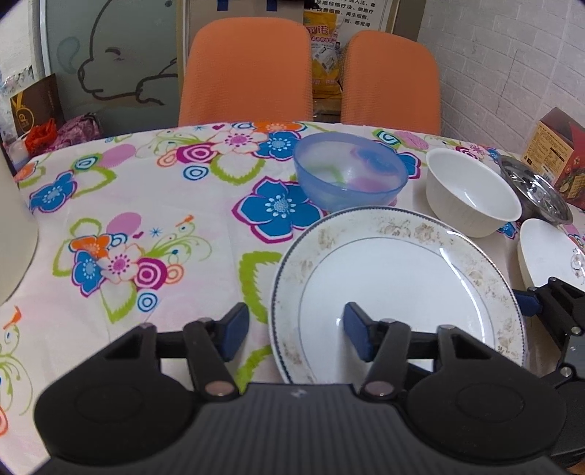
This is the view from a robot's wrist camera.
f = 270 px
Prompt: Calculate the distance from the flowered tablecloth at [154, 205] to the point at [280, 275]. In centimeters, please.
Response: 14.8

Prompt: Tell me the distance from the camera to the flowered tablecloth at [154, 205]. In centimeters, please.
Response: 22.0

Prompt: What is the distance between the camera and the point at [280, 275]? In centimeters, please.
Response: 15.4

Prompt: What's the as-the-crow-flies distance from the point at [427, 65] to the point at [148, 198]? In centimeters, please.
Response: 92.9

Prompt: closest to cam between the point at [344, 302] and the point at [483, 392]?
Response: point at [483, 392]

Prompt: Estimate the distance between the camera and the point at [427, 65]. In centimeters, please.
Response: 70.3

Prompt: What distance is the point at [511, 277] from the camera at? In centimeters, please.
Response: 20.9

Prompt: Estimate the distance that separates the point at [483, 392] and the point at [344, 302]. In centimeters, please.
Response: 12.4

